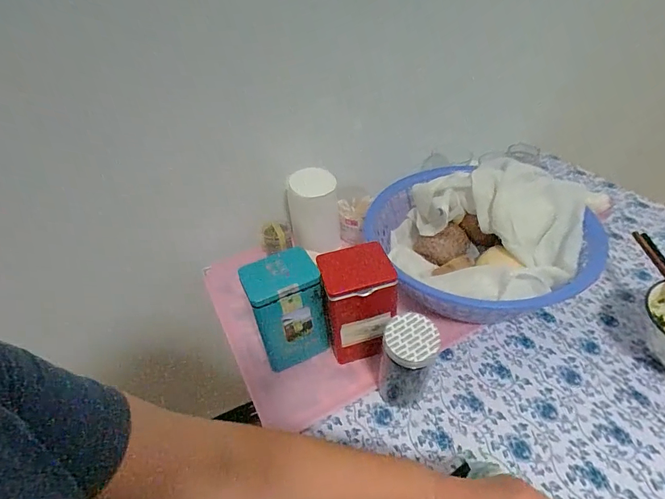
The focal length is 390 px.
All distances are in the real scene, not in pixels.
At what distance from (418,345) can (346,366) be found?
0.150 meters

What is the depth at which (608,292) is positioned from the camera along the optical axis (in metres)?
0.576

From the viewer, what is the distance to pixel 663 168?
1.593 m

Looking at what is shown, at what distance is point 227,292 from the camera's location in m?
0.630

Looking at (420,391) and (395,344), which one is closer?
(395,344)

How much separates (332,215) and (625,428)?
0.464 metres

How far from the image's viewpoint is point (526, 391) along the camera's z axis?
0.470m

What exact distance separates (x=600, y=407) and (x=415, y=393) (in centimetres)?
21.0

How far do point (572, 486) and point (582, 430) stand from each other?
0.217 feet

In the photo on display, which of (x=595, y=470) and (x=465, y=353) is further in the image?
(x=465, y=353)

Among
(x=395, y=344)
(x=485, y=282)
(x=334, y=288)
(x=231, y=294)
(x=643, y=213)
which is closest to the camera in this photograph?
(x=395, y=344)

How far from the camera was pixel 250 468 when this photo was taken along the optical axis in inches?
12.12

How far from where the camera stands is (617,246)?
645 mm

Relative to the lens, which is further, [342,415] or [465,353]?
[465,353]

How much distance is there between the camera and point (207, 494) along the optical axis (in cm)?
29.3

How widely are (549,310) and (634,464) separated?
0.675 feet

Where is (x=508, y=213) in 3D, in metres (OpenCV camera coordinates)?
(0.252, -0.051, 0.555)

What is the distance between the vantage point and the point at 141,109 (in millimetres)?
514

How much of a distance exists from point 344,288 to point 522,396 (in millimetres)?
253

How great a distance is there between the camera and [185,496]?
0.287 meters

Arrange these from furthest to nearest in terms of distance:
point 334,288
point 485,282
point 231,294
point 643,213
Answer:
1. point 643,213
2. point 231,294
3. point 485,282
4. point 334,288

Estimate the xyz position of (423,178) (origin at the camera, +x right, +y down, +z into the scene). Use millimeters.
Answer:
(151, -118, 647)

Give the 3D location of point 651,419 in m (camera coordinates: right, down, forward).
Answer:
(0.358, 0.191, 0.436)
